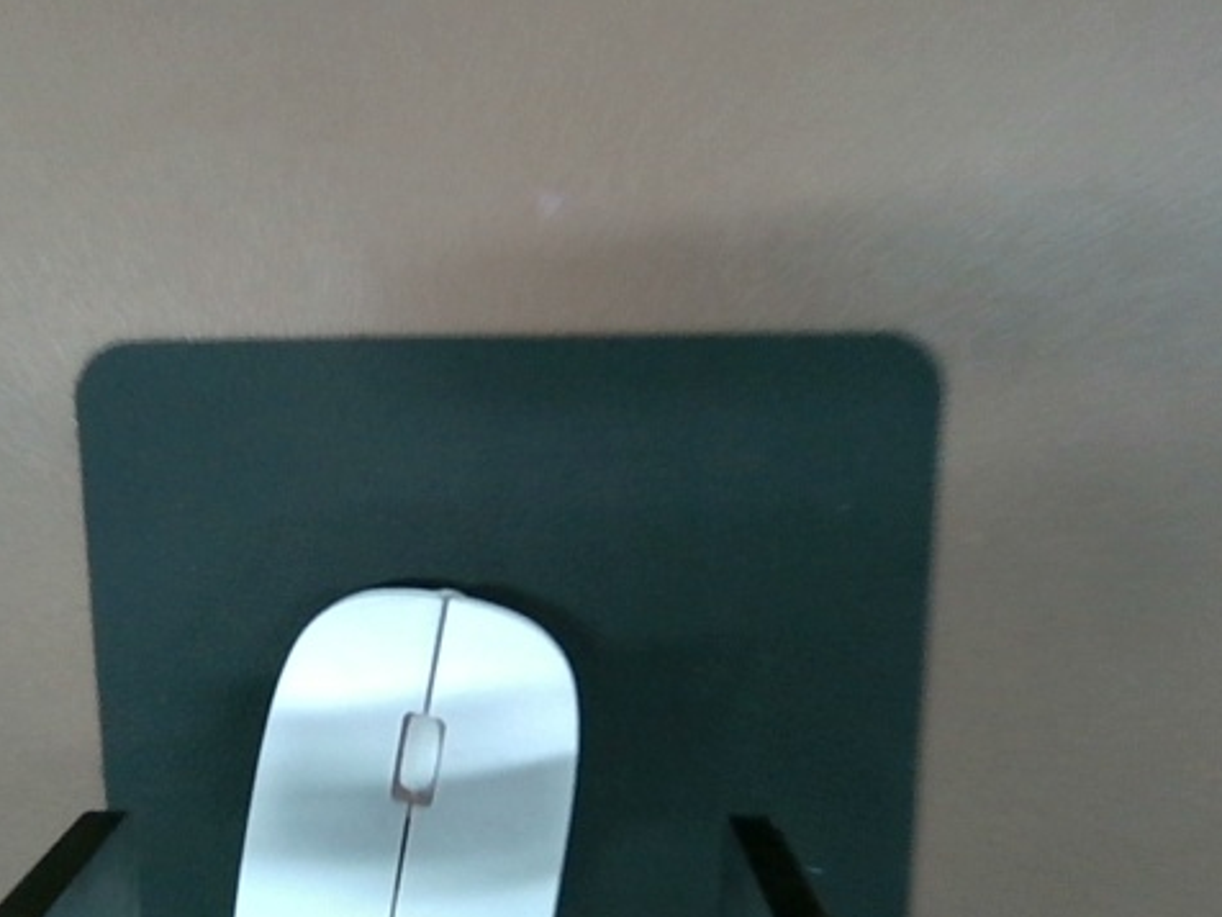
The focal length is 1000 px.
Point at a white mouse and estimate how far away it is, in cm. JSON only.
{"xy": [412, 805], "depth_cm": 17.7}
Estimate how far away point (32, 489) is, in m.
0.193
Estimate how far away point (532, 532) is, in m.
0.192
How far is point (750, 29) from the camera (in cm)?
17.8
